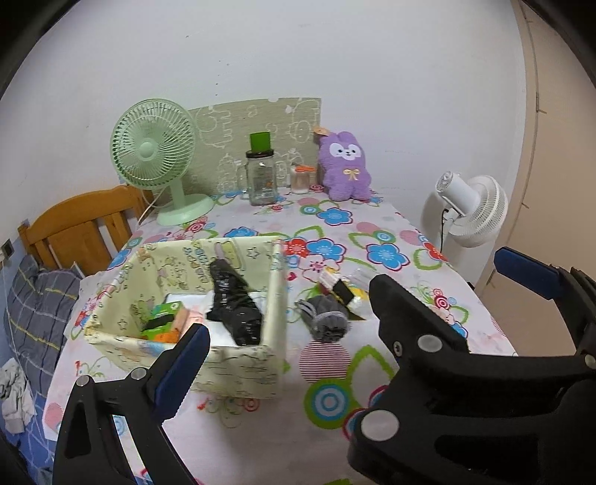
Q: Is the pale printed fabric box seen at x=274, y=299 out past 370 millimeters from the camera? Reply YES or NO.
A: NO
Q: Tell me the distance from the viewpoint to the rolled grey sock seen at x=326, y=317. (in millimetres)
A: 244 millimeters
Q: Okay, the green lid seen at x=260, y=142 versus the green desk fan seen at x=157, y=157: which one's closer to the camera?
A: the green desk fan
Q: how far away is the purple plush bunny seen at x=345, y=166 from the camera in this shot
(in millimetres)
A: 568 millimeters
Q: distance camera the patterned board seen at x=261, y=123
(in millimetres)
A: 577 millimeters
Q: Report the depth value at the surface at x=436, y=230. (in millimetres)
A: 903 millimeters
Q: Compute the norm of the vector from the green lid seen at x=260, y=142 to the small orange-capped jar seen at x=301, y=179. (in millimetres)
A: 165 millimeters
